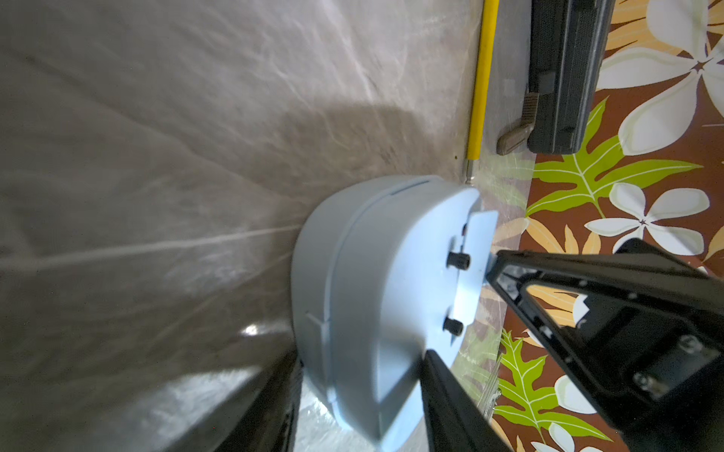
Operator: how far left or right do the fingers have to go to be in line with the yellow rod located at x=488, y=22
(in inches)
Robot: right 3.5 in
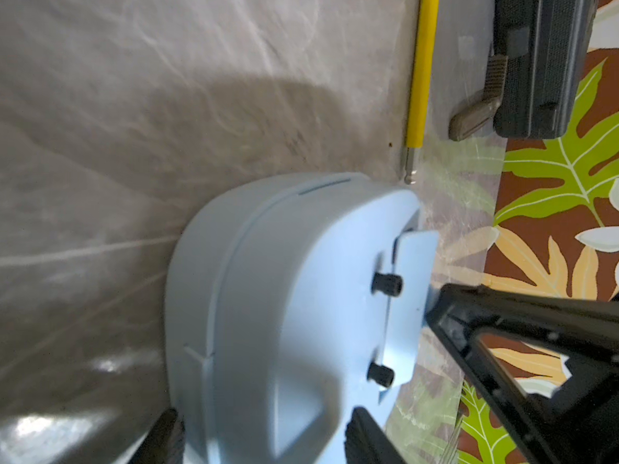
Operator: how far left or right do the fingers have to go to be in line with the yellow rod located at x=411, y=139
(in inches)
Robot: right 3.3 in
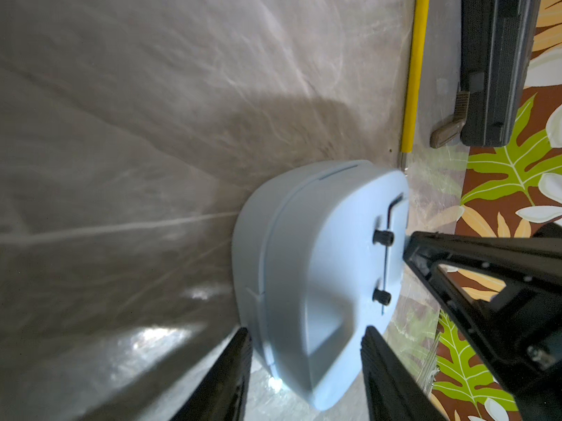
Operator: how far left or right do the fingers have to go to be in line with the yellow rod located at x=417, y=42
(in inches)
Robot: right 3.4 in
